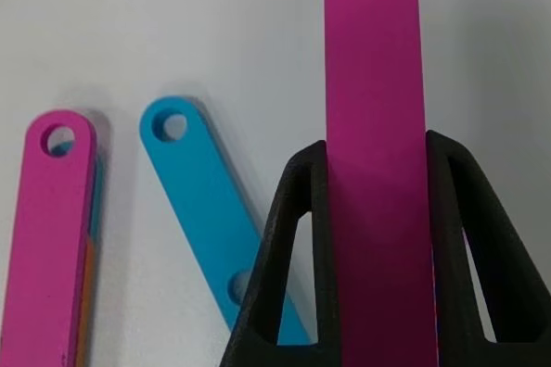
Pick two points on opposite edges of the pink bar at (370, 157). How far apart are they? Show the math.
Actual span ≈ 2.0 cm
Edges: (327, 160), (427, 154)
Span in pixels = √((427 - 327)² + (160 - 154)²) = 100 px
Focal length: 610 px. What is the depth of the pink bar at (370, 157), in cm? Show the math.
Depth = focal length · actual span / span in pixels = 610 · 2.0 / 100 = 12.2 cm
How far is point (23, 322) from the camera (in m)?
0.159
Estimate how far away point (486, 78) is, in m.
0.172
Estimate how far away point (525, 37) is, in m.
0.173
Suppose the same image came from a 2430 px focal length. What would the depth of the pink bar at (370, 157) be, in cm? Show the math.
Depth = focal length · actual span / span in pixels = 2430 · 2.0 / 100 = 48.6 cm
